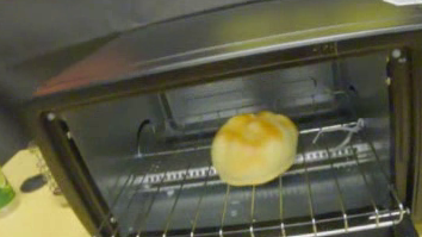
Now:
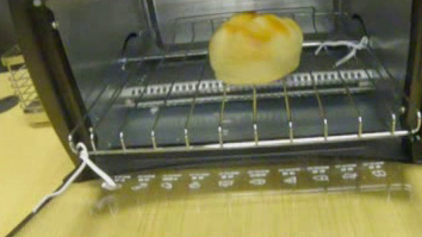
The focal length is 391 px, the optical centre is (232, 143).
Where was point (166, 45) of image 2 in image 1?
[179, 126]
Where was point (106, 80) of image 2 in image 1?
[126, 170]
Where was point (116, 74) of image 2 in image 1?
[134, 165]
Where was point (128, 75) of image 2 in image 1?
[145, 165]
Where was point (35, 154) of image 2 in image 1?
[66, 232]
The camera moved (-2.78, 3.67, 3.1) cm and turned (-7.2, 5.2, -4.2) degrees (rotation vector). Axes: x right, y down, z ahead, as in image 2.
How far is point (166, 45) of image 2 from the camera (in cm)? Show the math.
Same point in image 1: (179, 126)
Lens distortion: too large to triangulate
Depth ~ 42.7 cm
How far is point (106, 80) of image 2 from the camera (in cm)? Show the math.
Same point in image 1: (126, 170)
Lens distortion: too large to triangulate
Depth ~ 31.3 cm
